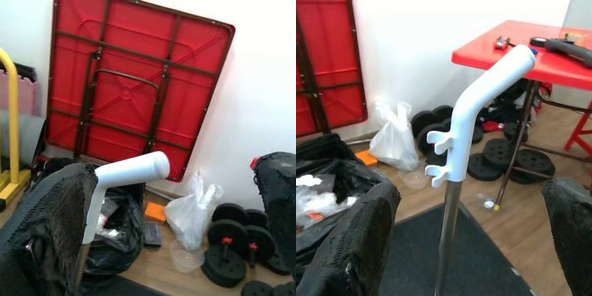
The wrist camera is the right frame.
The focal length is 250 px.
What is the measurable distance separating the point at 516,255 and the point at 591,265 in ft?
3.45

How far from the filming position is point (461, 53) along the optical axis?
0.76 meters

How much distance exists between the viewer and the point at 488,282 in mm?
905

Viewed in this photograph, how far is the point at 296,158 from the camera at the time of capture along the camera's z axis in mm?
984

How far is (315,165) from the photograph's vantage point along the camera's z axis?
3.253ft

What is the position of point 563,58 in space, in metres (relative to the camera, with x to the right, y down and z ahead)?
(0.390, -0.292, 0.795)

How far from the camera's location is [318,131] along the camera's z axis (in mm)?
1260

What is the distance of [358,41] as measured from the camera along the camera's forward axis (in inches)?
46.13

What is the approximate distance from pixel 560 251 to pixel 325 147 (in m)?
1.08

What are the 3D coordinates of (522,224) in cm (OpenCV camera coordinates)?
(35.8, 34.9, 113.1)

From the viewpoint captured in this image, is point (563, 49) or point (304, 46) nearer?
point (563, 49)

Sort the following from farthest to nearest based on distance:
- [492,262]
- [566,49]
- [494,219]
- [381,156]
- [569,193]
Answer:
[381,156] → [494,219] → [492,262] → [566,49] → [569,193]

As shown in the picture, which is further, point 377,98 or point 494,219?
point 377,98

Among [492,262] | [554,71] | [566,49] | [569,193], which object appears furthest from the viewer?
[492,262]

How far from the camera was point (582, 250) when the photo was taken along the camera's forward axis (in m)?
0.07

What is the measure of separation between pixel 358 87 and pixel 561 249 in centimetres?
132.3

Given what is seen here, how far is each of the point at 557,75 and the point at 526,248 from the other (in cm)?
71.5

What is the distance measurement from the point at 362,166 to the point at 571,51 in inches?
33.37

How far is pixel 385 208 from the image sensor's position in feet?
0.29

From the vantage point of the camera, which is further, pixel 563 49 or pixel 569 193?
pixel 563 49

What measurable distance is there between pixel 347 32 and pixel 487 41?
0.64m

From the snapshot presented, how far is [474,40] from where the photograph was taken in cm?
87.3

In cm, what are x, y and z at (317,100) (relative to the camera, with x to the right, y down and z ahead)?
(-56.2, -21.1, 114.9)
